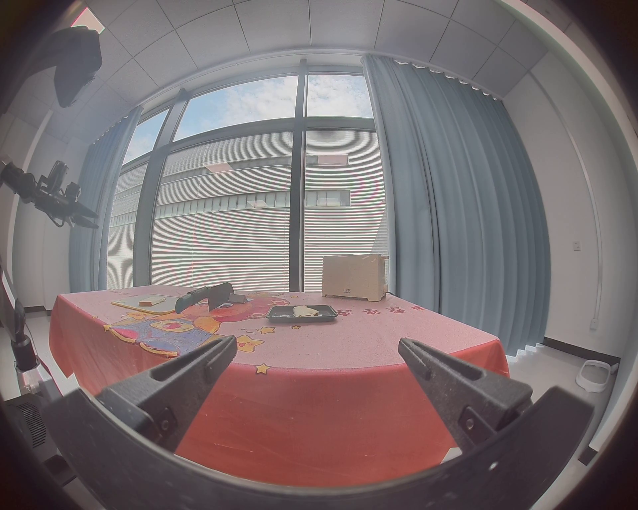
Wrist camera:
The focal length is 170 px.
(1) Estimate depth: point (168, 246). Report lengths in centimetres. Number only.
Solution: 119.9
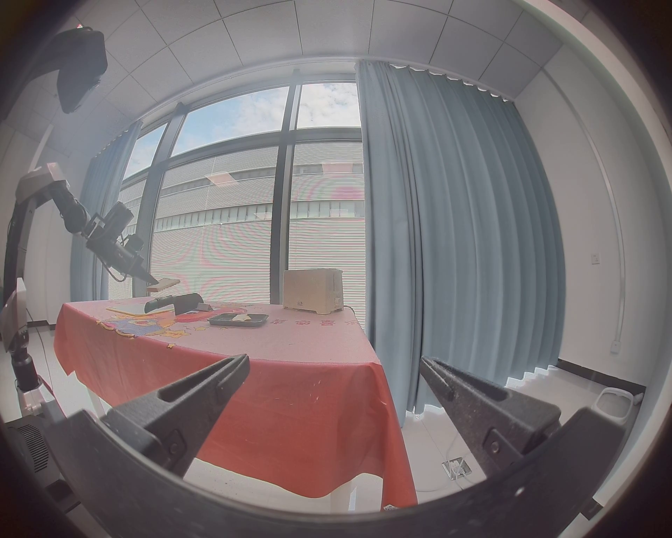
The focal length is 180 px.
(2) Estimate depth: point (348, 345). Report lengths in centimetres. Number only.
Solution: 32.7
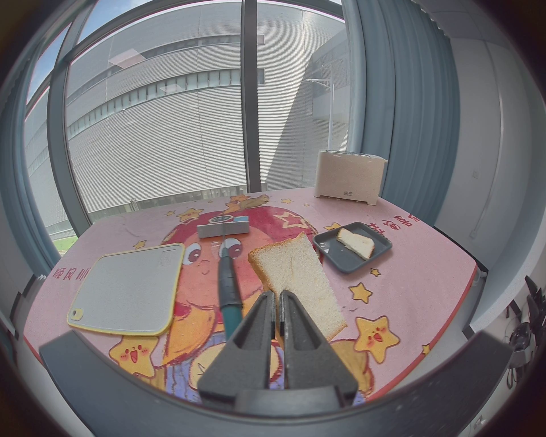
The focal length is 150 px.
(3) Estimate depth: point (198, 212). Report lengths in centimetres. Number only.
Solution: 43.0
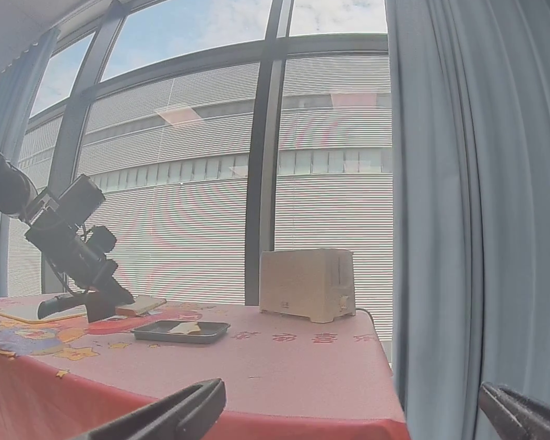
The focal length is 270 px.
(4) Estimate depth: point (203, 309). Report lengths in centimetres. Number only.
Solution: 73.8
